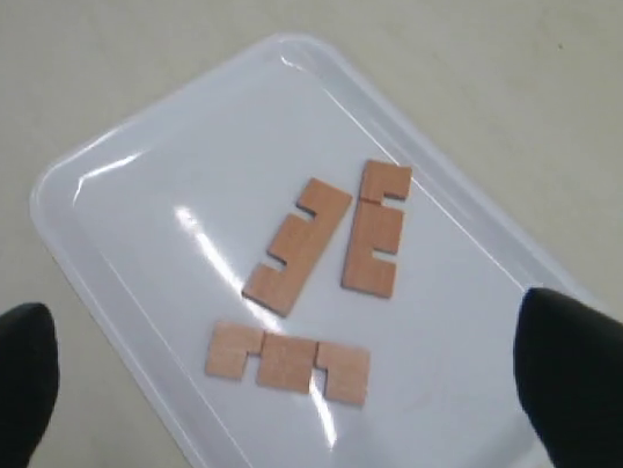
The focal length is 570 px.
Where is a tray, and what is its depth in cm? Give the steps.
Pixel: (158, 216)
Edge pixels: (158, 411), (482, 196)
Size in pixels = sqrt((482 - 158)**2 + (411 - 196)**2) = 389 px
Physical size ~ 19.7 cm
Depth = focal length * physical size / size in pixels = 570 * 19.7 / 389 = 28.9 cm
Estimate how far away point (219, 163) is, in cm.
31.9
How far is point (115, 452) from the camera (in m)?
0.260
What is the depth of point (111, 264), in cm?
29.4
